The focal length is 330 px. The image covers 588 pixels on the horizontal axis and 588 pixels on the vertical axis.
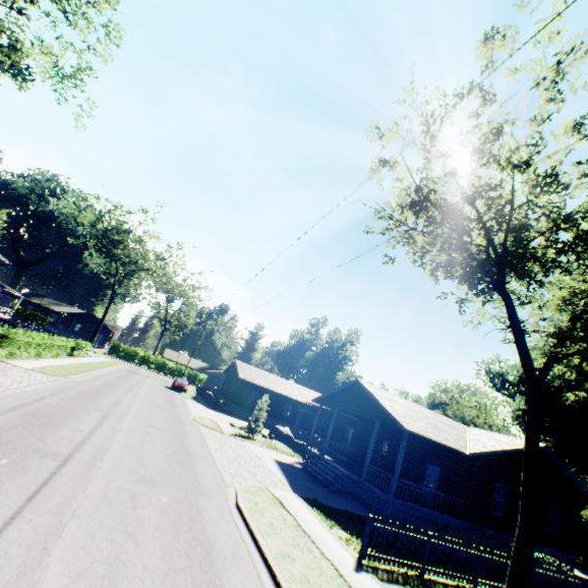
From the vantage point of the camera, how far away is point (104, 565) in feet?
17.9

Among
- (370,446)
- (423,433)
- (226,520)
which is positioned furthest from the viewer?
(370,446)

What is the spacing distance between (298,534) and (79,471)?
21.3 ft

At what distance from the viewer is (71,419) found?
1295 centimetres

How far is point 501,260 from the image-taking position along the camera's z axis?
13.1 m

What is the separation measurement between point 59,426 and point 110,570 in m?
8.11

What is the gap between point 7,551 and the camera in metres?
4.97

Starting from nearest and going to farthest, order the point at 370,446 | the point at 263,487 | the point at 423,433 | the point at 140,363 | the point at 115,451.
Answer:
the point at 115,451
the point at 263,487
the point at 423,433
the point at 370,446
the point at 140,363

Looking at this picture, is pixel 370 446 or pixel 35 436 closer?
pixel 35 436

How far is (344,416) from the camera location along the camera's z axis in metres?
31.1

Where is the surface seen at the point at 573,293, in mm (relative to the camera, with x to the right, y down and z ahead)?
(14246, 17, 16459)

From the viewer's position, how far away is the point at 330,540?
1013 centimetres

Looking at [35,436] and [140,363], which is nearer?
[35,436]

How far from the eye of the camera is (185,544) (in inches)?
277

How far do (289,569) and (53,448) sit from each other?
24.8ft

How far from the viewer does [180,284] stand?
79.7m

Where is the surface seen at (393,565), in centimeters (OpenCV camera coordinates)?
(317, 866, 1006)

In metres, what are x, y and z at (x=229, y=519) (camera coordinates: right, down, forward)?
(-1.86, 6.53, 9.21)

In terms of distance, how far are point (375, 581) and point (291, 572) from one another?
9.34 feet

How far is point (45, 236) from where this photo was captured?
80.6 meters

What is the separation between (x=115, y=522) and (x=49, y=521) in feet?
4.17

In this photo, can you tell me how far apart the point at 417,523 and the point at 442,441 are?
206 inches

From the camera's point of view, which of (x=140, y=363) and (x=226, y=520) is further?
(x=140, y=363)
